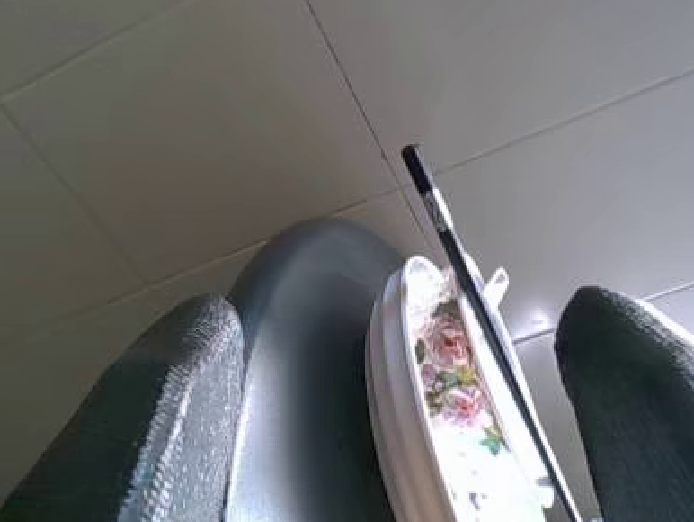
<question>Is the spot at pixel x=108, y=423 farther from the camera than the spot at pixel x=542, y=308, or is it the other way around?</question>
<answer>The spot at pixel x=542, y=308.</answer>
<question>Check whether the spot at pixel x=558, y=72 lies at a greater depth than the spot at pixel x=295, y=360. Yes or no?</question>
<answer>Yes.</answer>
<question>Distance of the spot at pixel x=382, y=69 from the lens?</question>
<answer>513 mm.</answer>
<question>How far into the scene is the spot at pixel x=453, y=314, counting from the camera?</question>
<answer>354 mm.</answer>
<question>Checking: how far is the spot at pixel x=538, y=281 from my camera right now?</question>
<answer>622 mm.</answer>
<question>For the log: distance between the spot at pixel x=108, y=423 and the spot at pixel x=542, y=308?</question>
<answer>604 mm.</answer>
